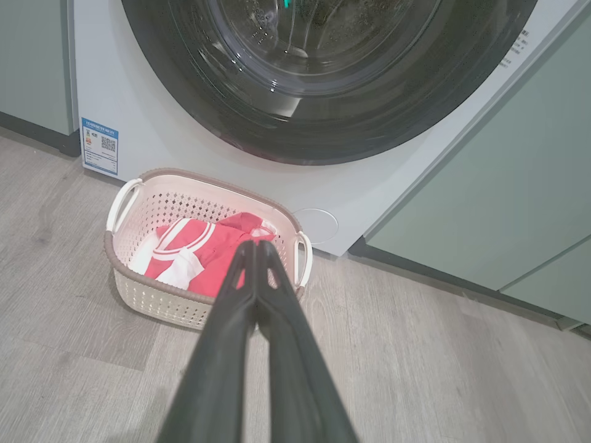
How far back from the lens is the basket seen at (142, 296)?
42 centimeters.

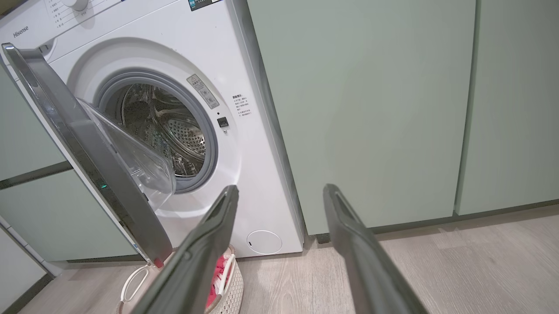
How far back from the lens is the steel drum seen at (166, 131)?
68 centimeters.

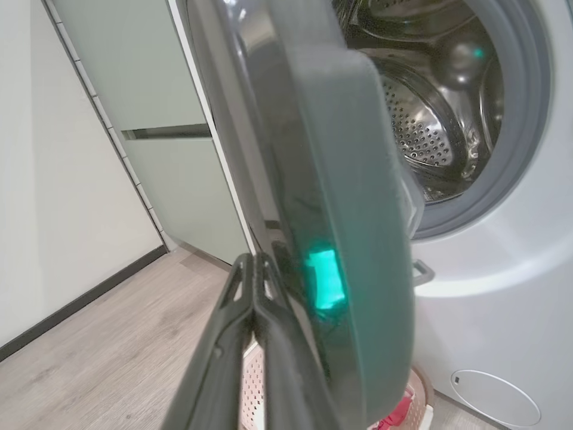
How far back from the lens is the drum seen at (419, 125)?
74 centimeters.

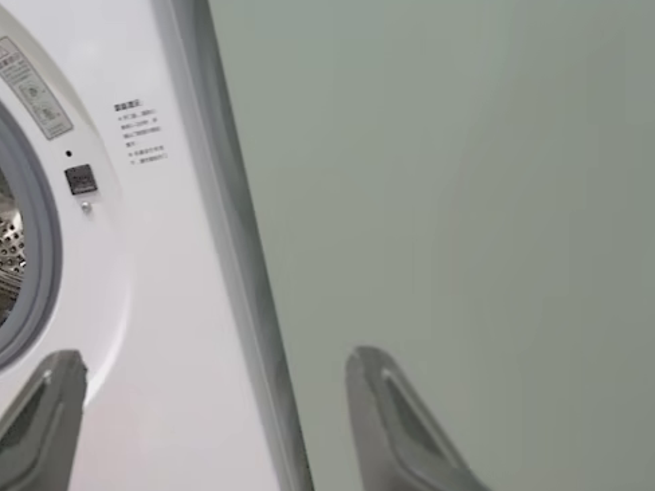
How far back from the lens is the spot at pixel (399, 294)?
58 centimeters.

